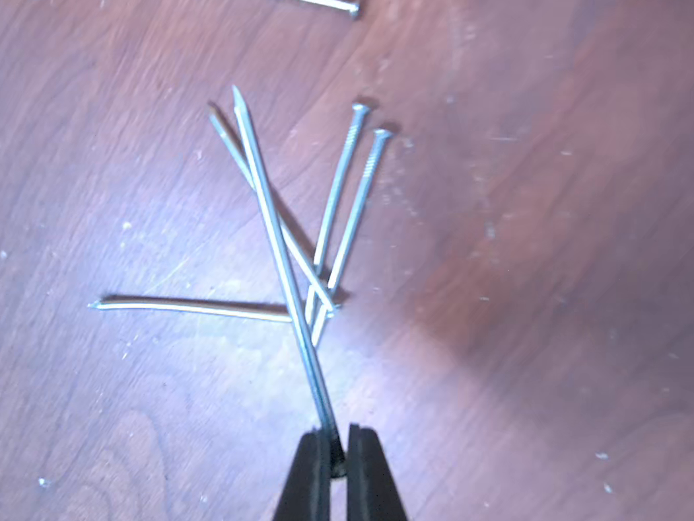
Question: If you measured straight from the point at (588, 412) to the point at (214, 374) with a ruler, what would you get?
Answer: About 119 millimetres, straight-line.

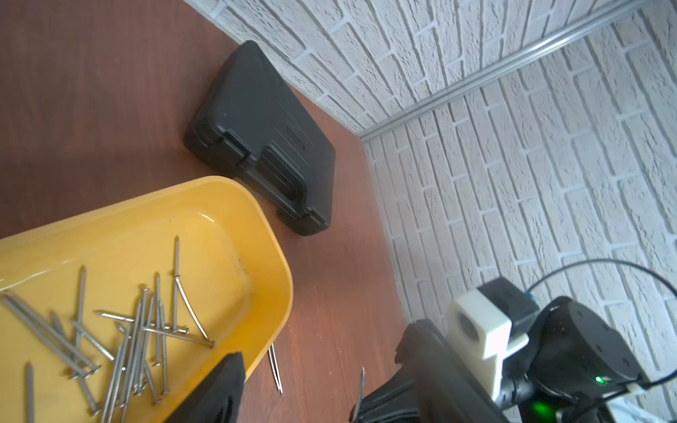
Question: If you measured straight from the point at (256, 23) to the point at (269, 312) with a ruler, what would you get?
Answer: About 462 millimetres, straight-line.

